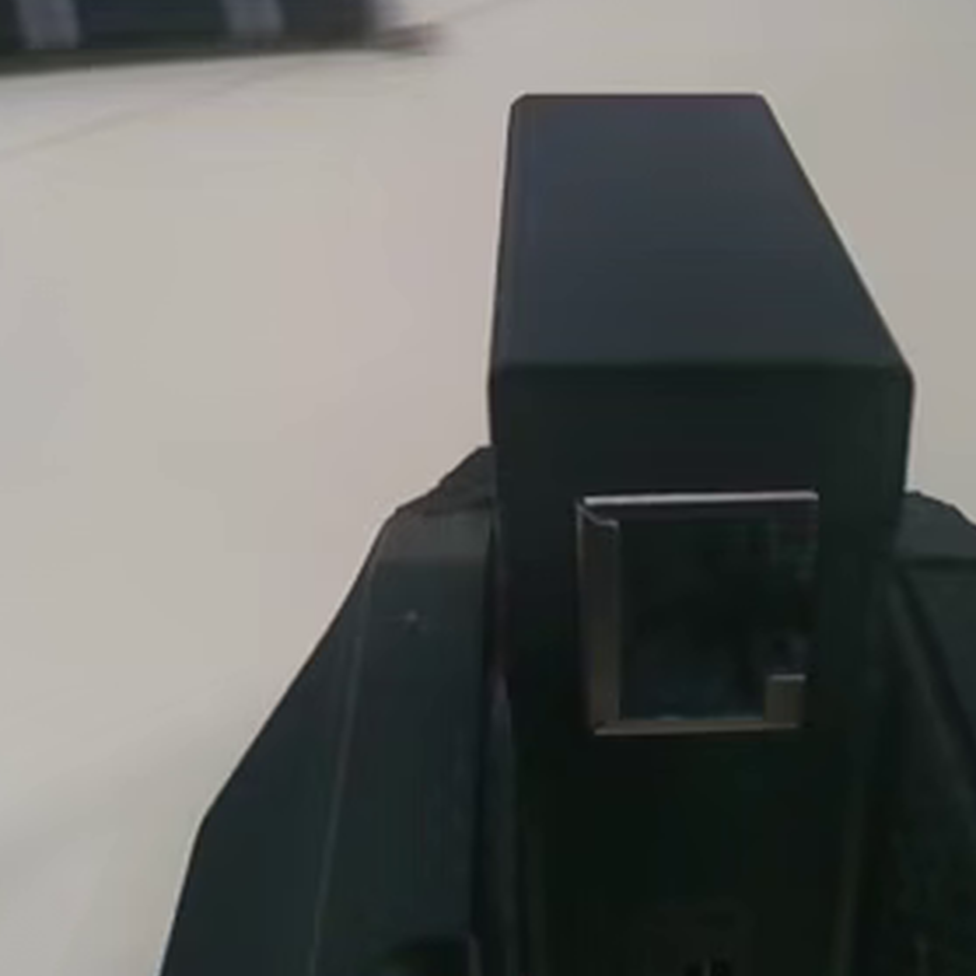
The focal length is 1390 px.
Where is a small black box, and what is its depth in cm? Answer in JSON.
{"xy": [687, 599], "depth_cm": 6.9}
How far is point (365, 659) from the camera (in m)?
0.070
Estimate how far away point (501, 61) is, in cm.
29.1
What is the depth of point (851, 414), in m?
0.067
